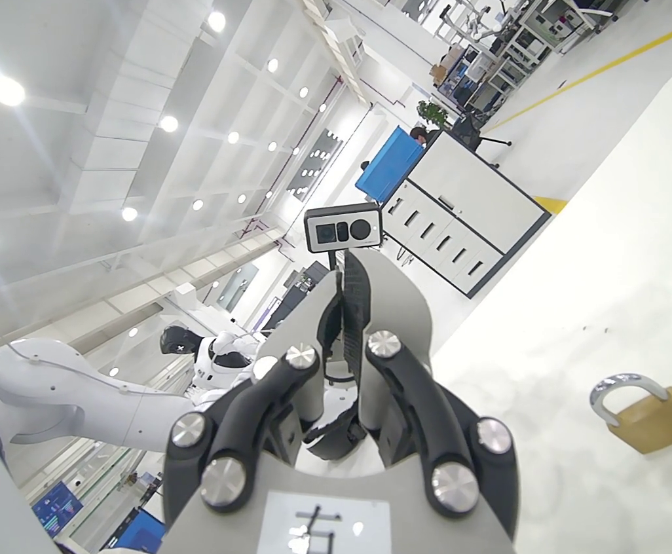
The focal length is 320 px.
Identify the one closer to the camera: the spot at 134,368 or the spot at 48,191.
Answer:
The spot at 48,191 is nearer.
What is the depth value of the spot at 486,182?
Answer:
The camera is 1.93 m from the spot at 486,182.
Work out how far the spot at 209,76 is from the camera's viewpoint.
Answer:
3.64 m, roughly.
What's the depth of the spot at 463,223 in this frame?
Answer:
That's 2.04 m.
distance from camera to the spot at 65,502?
Answer:
Somewhere near 3.99 m.
The spot at 5,137: more than 4.3 m from the lens or not? True or false?
Answer:
false
